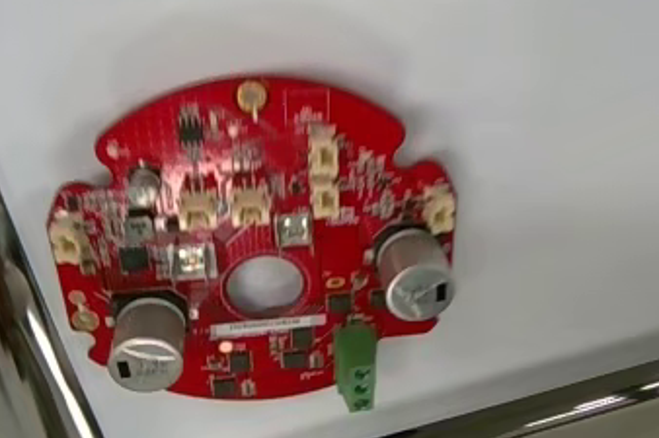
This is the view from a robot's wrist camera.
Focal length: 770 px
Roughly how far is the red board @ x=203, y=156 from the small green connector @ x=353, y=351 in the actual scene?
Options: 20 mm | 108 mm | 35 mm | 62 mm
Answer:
62 mm
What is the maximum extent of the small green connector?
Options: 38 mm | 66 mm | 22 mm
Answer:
22 mm
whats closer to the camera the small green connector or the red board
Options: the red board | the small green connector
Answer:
the red board
